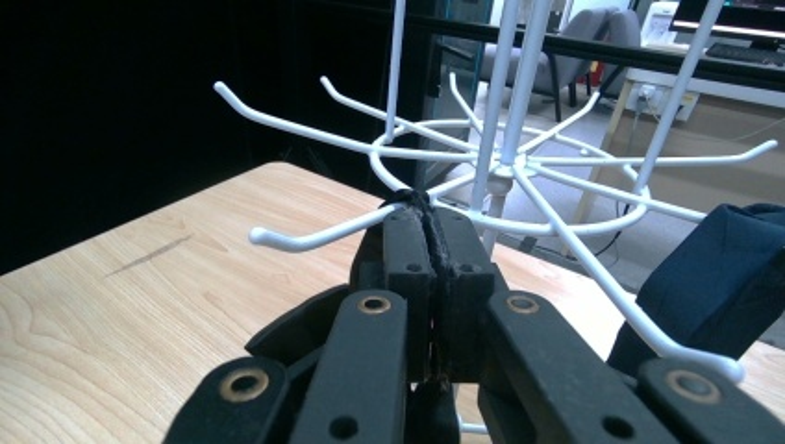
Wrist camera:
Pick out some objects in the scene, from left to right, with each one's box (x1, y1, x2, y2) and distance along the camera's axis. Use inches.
- wooden desk: [0, 163, 785, 442]; 12.3 in
- gray office chair: [480, 7, 617, 122]; 107.1 in
- wooden desk: [574, 68, 785, 222]; 42.7 in
- gray office chair: [600, 9, 641, 98]; 107.5 in
- black keyboard: [705, 43, 785, 67]; 48.7 in

